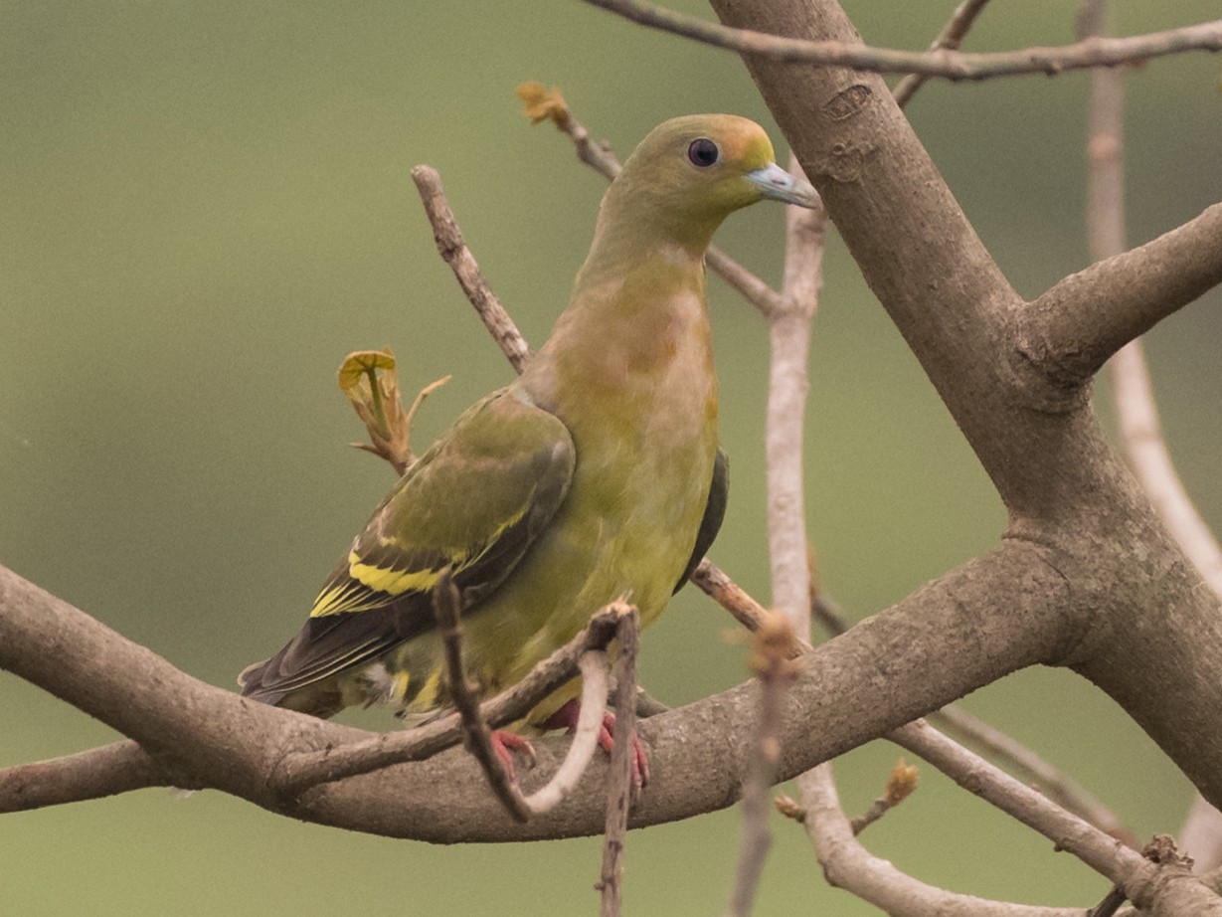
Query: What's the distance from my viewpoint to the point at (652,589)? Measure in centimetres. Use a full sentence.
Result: Measured from the camera, the point at (652,589) is 75.8 centimetres away.
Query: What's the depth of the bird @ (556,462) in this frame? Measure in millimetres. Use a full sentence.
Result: Along the camera's viewing axis, the bird @ (556,462) is 749 millimetres out.
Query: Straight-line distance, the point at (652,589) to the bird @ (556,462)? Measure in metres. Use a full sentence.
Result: Taking depth into account, the point at (652,589) and the bird @ (556,462) are 0.048 metres apart.
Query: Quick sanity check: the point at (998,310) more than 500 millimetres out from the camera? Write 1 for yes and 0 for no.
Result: 1
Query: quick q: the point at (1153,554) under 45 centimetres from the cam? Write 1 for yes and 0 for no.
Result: 0
